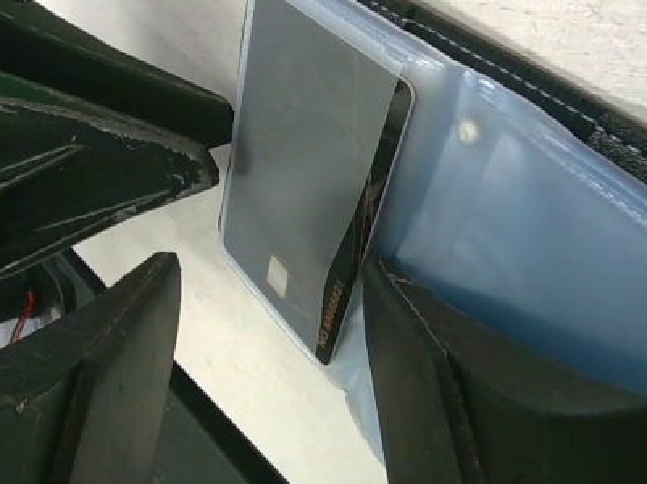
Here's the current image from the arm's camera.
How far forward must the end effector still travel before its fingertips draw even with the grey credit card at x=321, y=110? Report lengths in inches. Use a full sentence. The fingertips would draw even with the grey credit card at x=321, y=110 after a forward move of 1.0 inches.
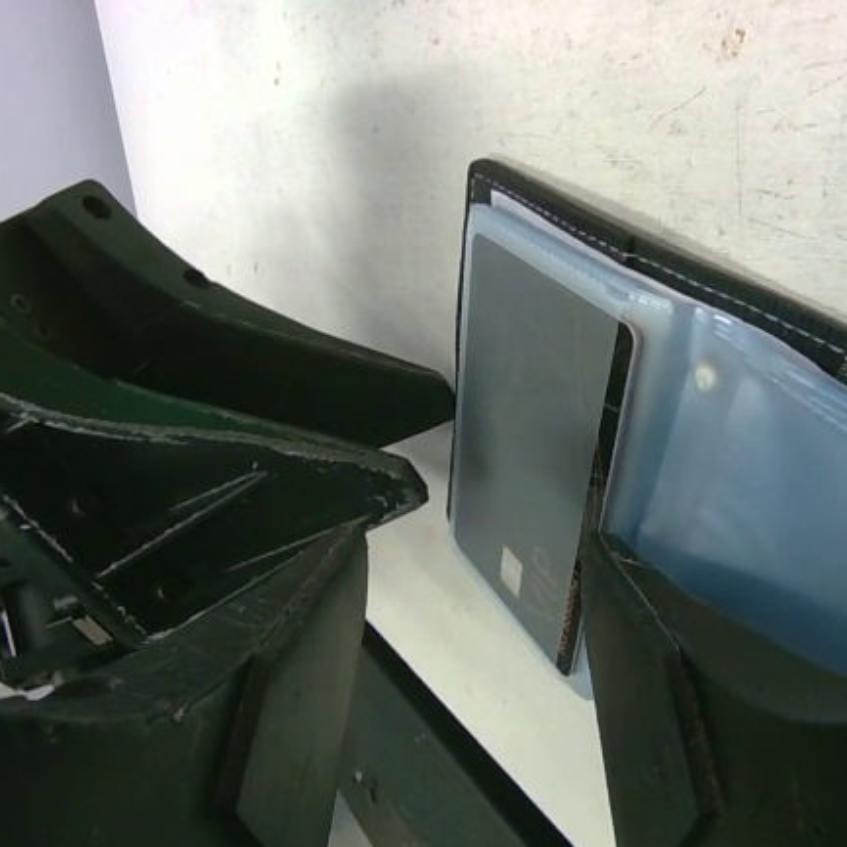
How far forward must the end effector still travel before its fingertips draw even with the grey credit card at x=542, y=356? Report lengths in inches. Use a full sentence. The fingertips would draw even with the grey credit card at x=542, y=356 after a forward move of 1.1 inches.
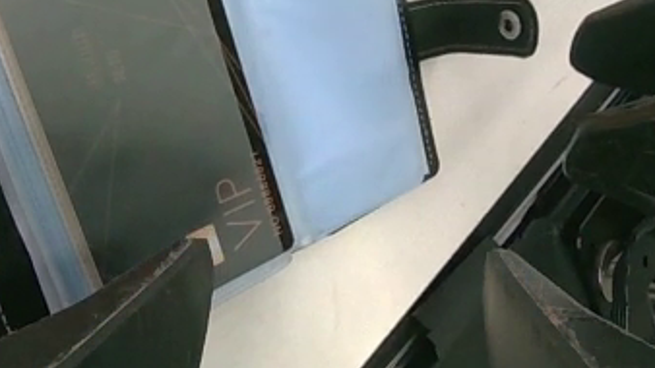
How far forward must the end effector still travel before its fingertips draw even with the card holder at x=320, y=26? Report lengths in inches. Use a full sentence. The fingertips would draw even with the card holder at x=320, y=26 after a forward move of 3.9 inches.
